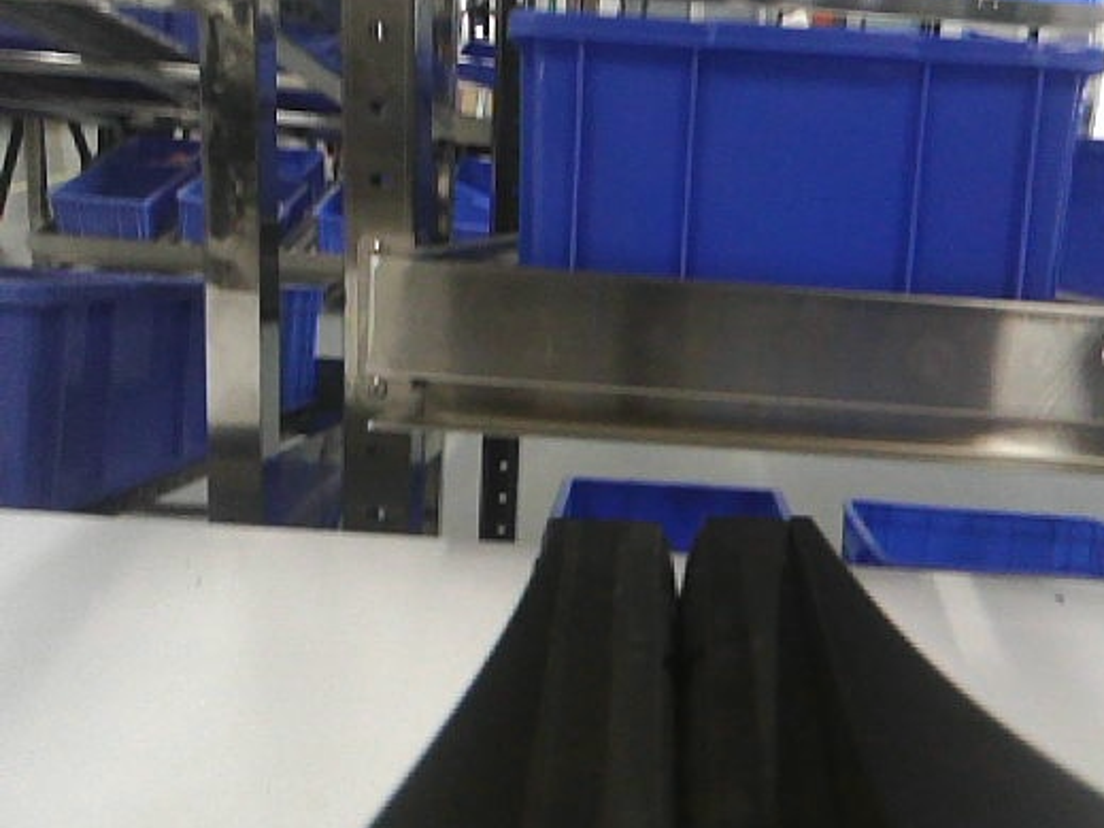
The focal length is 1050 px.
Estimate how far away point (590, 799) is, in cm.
7.1
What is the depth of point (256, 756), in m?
0.457
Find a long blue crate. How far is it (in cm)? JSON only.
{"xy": [815, 158], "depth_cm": 63.1}
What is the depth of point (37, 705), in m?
0.481
